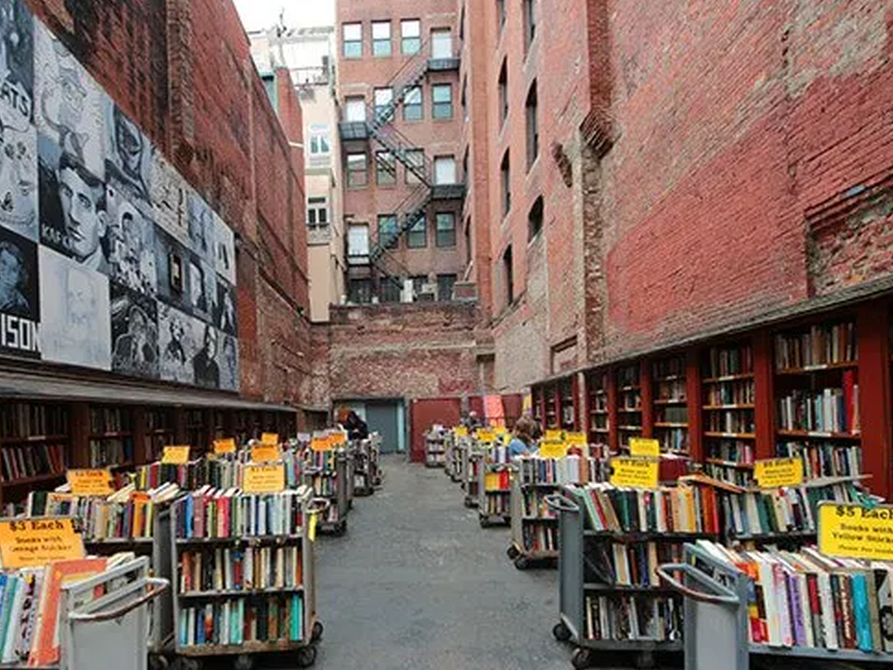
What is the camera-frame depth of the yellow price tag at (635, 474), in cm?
410.9
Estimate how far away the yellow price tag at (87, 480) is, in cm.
429.3
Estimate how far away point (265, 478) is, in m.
4.238
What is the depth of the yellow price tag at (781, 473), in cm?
385.7
